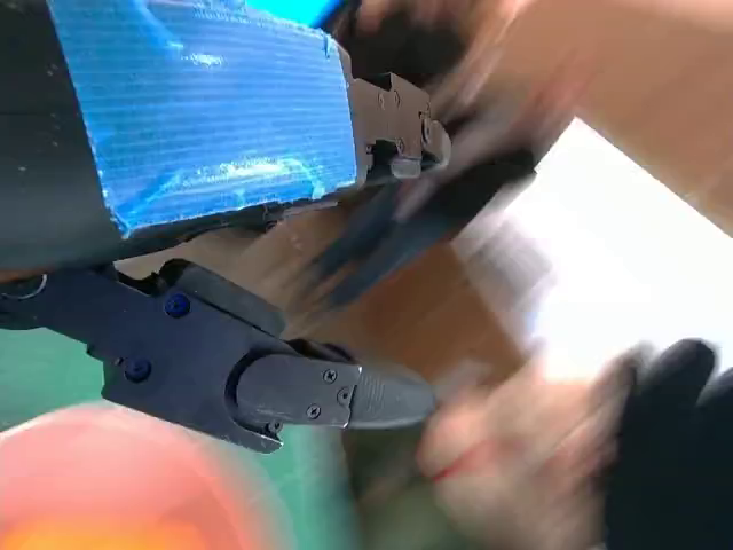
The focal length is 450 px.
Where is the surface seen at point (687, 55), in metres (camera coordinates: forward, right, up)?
(1.685, 1.222, 0.842)

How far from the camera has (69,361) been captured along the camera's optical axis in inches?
14.17

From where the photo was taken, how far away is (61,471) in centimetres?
24.6

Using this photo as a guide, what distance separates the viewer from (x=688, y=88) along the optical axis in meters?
1.661

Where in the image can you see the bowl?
[104, 482]

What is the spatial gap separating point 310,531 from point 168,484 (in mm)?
181

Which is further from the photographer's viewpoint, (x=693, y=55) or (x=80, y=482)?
(x=693, y=55)

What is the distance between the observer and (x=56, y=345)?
14.22 inches

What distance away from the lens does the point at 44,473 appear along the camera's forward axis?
0.235 m

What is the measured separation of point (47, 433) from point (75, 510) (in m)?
0.082

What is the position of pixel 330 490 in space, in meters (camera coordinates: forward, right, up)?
(0.481, -0.037, -0.229)

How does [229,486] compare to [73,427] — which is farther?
[229,486]

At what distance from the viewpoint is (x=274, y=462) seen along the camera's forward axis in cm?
44.9

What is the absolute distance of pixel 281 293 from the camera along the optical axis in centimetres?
203.8

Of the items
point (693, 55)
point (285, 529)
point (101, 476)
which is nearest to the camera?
point (101, 476)

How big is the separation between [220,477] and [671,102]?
2028 mm

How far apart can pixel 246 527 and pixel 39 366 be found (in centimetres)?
20.0

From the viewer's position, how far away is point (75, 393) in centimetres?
34.6
